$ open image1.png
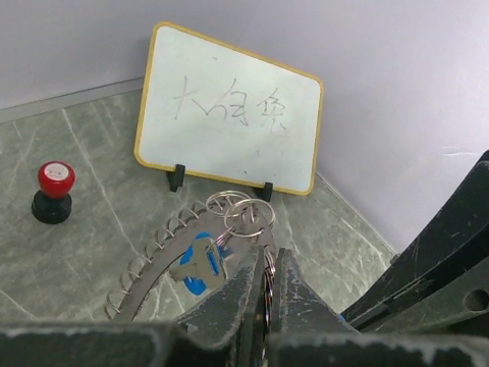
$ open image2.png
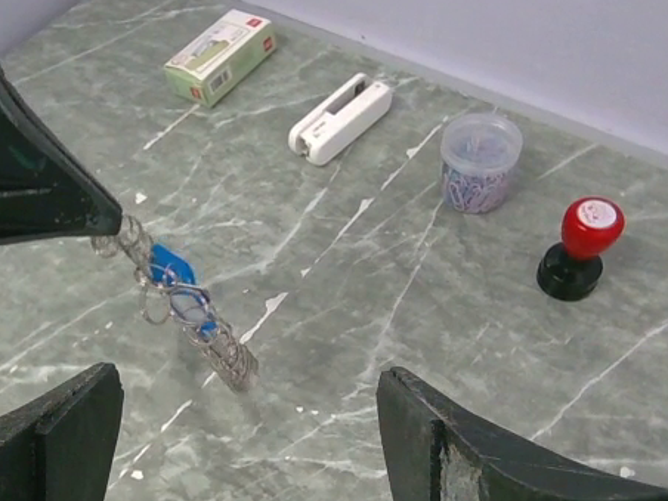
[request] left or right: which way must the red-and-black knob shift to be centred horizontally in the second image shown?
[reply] Left
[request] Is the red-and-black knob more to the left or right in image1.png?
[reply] Left
